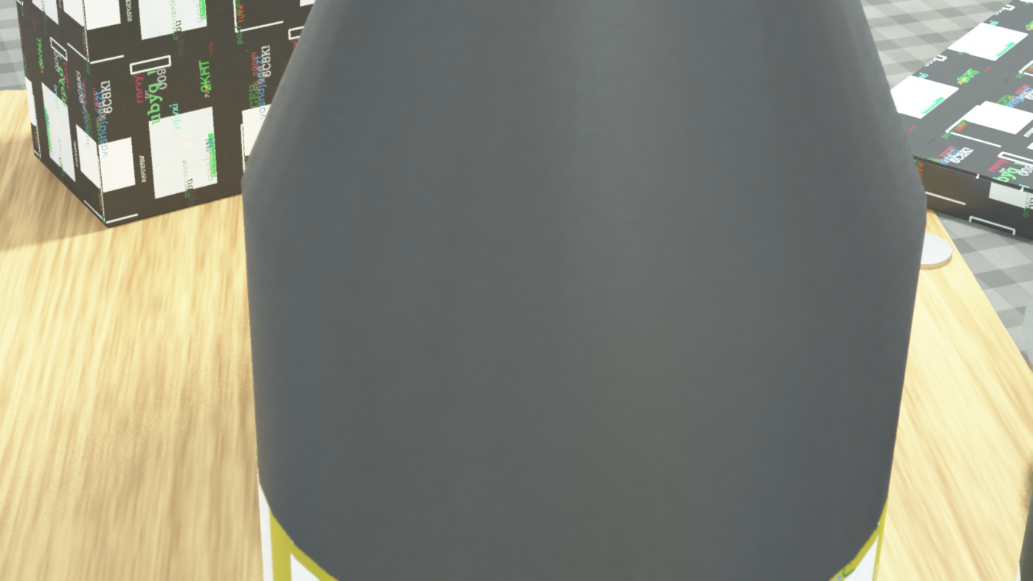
Operator: Distance of point [342, 88] from the lens in m? Roughly is fine.
Robot: Around 0.19 m
Operator: How far does the camera sit from point [928, 46] in m? Roughly is fine.
Robot: Around 0.74 m
Operator: What distance separates point [341, 268] from point [1004, 154] in m? Roughly is fine.
Robot: Around 0.46 m
Operator: What distance is point [20, 106] from the camera at in m? Roughly is fine.
Robot: Around 0.67 m
Operator: Check the photo: how much farther is point [59, 4] than point [341, 268] in m? Roughly is fine.
Robot: Around 0.39 m
